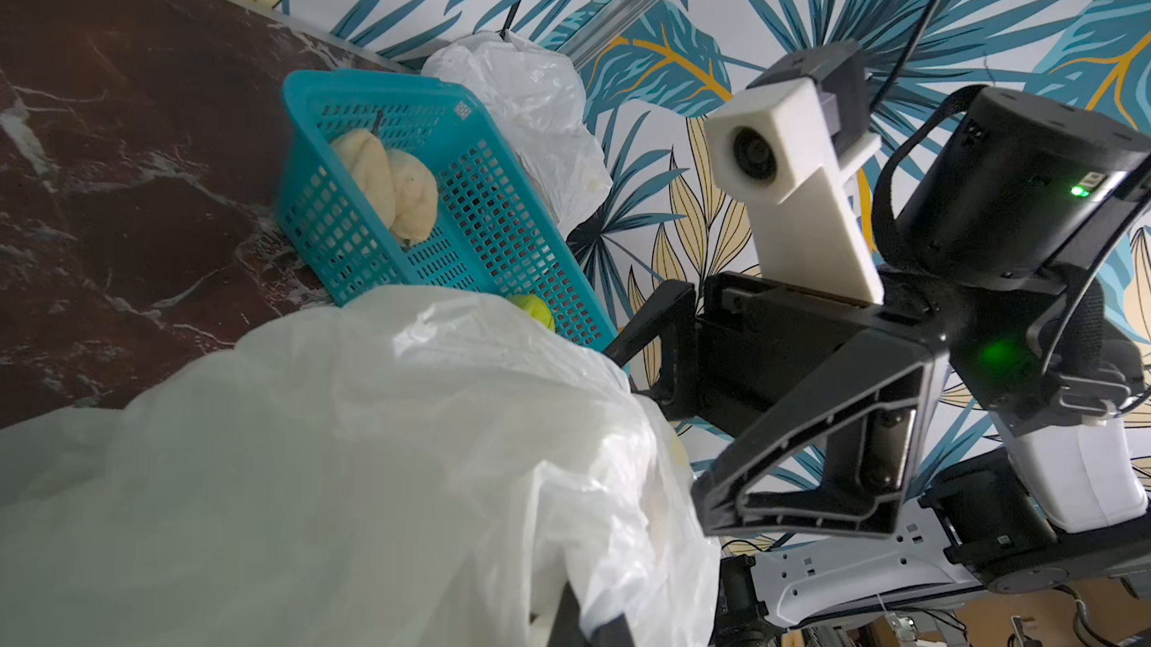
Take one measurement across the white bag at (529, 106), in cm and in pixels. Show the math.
True size ~ 28.7 cm
Opposite edges: (469, 36), (606, 194)
Size in pixels = sqrt((606 - 469)**2 + (194 - 36)**2) = 209 px
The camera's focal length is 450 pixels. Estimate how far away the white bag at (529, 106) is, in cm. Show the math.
Depth = focal length * true size / size in pixels = 450 * 28.7 / 209 = 61.8 cm
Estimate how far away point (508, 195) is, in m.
0.523
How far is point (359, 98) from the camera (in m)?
0.344
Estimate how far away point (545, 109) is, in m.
0.665
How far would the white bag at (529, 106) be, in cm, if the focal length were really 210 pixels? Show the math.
Depth = focal length * true size / size in pixels = 210 * 28.7 / 209 = 28.8 cm
